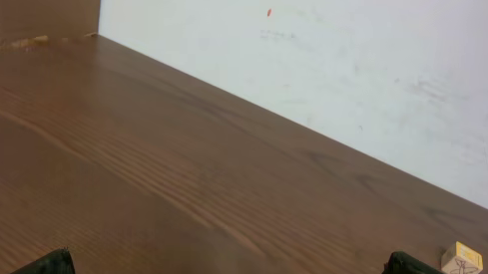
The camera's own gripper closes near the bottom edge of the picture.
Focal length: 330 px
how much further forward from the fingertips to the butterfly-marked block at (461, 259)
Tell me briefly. 20.8 cm.
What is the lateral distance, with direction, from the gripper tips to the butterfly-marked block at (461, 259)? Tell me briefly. 26.7 cm to the right.
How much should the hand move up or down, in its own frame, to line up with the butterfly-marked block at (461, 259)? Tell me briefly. Shift 20.0 cm down.
